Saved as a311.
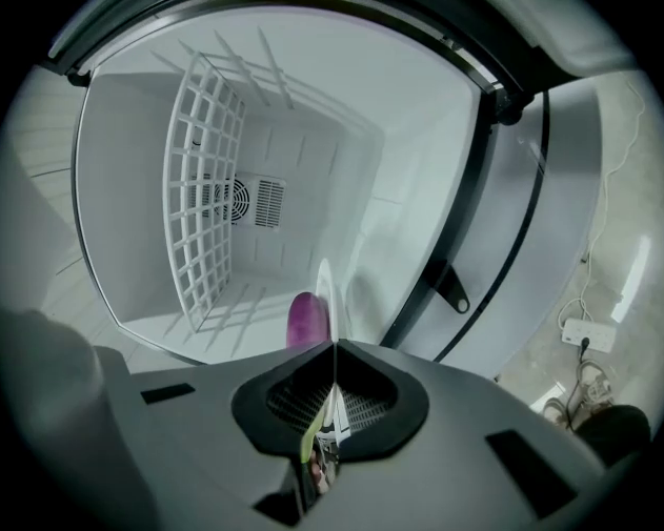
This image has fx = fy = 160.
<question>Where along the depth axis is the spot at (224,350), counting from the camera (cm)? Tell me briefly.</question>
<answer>It's 21.5 centimeters away.</answer>
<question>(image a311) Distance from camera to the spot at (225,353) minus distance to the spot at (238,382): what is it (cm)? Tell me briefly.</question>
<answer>Roughly 16.1 centimeters farther from the camera.</answer>
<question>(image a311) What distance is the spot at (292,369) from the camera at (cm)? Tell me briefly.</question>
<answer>Around 6.6 centimeters.</answer>
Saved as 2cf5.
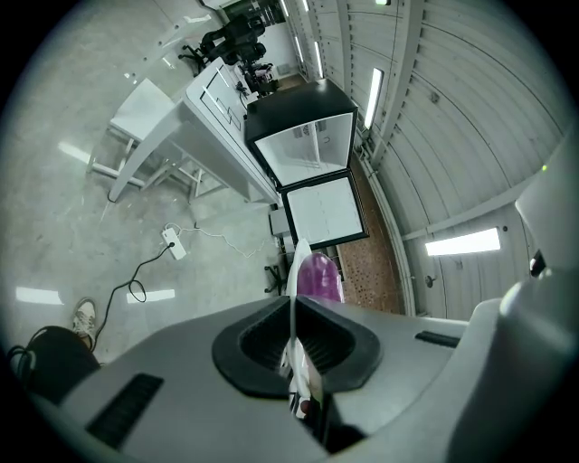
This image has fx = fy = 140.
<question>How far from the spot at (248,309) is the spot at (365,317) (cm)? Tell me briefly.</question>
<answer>It's about 7.0 centimeters.</answer>
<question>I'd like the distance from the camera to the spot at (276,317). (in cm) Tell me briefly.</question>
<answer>Its depth is about 8.1 centimeters.</answer>
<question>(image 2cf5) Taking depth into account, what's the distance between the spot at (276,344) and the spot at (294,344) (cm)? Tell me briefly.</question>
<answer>Estimated: 2.6 centimeters.</answer>
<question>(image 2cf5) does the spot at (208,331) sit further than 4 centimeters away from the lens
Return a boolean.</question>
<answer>True</answer>
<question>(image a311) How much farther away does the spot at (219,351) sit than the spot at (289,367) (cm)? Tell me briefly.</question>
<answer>About 14.2 centimeters.</answer>
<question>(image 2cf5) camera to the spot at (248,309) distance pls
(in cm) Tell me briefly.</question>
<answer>The spot at (248,309) sits about 7.8 centimeters away.</answer>
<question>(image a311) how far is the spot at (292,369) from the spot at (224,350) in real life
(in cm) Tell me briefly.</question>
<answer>I'd say 23.5 centimeters.</answer>
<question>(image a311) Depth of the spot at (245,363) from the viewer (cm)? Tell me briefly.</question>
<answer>It's about 6.6 centimeters away.</answer>
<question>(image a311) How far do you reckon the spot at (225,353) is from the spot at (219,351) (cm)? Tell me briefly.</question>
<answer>Around 1.1 centimeters.</answer>
